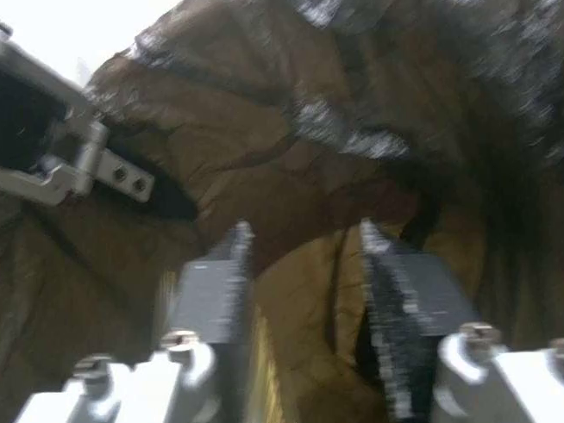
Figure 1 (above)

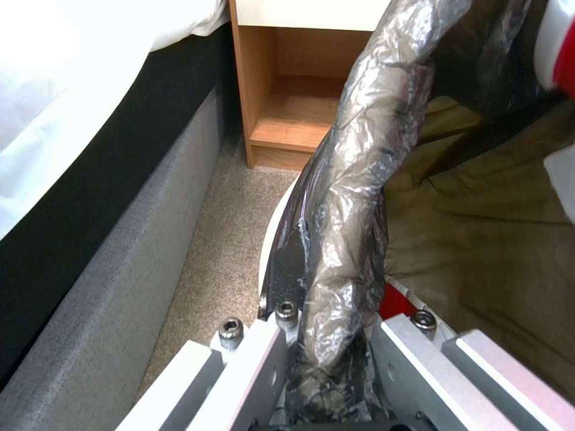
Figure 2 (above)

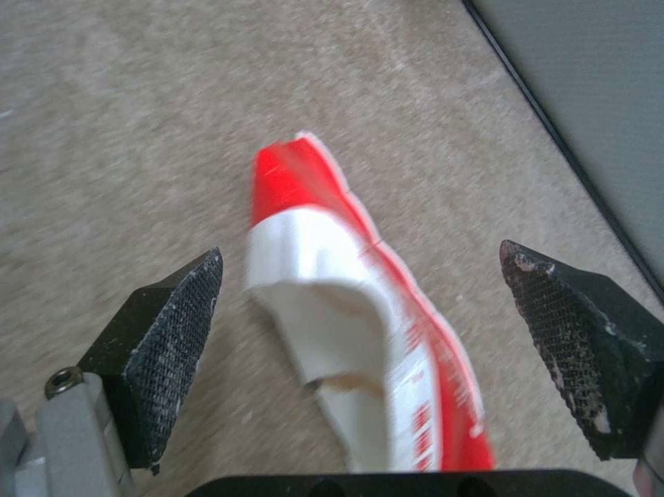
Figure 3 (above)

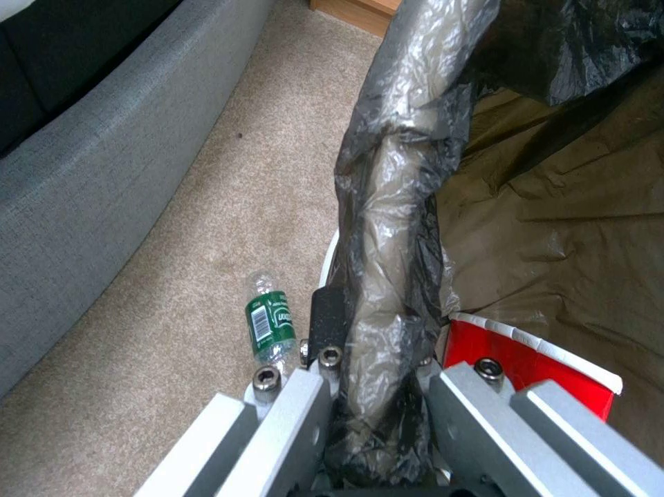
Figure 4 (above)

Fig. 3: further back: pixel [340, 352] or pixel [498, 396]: pixel [498, 396]
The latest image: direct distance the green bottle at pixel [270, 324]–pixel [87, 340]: 23 centimeters
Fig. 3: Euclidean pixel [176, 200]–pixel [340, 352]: 11 centimeters
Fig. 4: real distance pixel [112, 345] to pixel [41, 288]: 10 centimeters
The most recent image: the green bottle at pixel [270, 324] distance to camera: 43 centimeters
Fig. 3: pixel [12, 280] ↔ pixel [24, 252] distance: 1 centimeter
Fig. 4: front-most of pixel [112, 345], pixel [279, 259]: pixel [112, 345]
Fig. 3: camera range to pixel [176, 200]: 18 centimeters
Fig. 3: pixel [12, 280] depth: 13 centimeters
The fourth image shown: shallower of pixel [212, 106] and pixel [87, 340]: pixel [87, 340]
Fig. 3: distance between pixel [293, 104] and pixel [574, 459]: 31 centimeters
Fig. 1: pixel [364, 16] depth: 18 centimeters
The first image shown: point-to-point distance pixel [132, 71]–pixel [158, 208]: 5 centimeters
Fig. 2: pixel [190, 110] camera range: 55 centimeters
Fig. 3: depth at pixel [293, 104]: 25 centimeters
